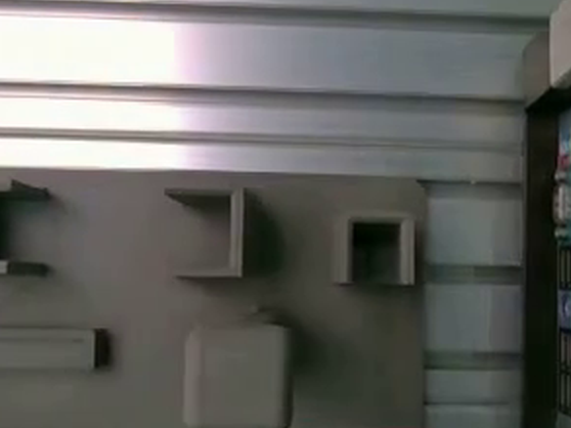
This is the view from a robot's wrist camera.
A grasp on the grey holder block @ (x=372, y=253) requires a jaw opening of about 3.3 cm.
